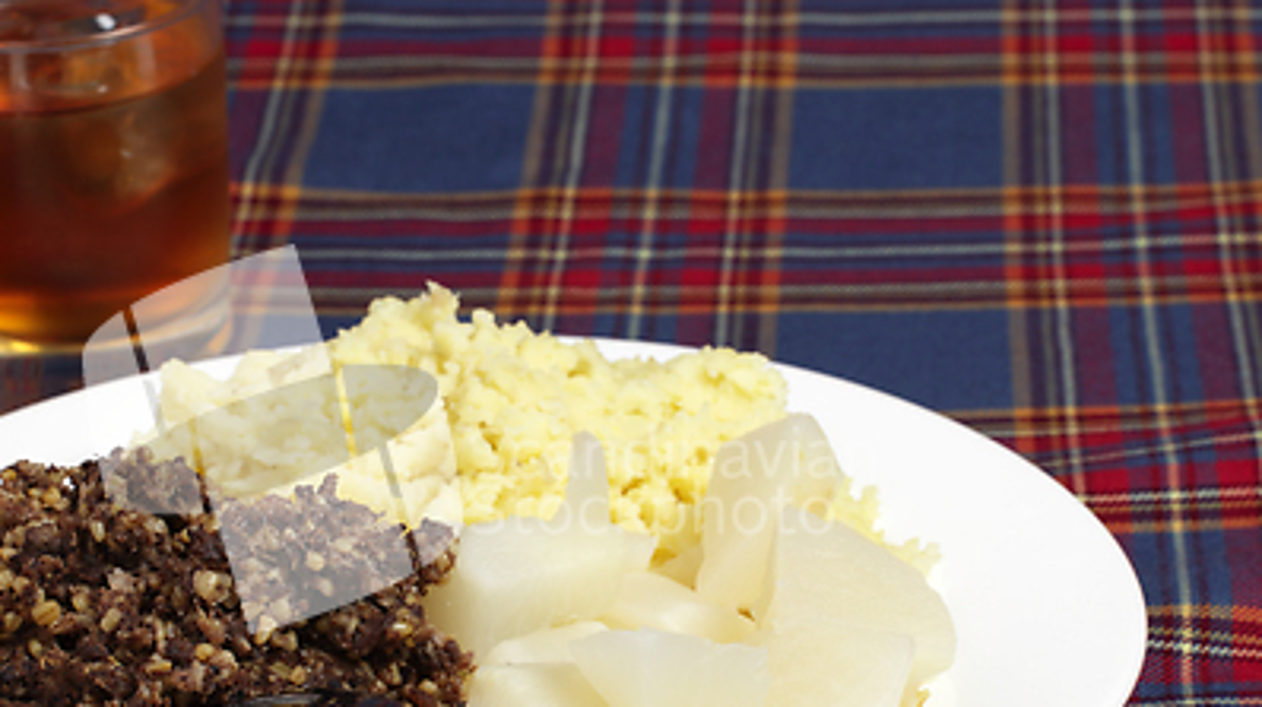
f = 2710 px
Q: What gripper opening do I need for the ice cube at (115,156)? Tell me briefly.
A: 0.027 m wide.
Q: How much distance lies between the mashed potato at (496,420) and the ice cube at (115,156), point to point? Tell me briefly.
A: Around 0.157 m.
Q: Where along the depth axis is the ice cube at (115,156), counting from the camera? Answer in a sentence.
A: The camera is 0.662 m from the ice cube at (115,156).
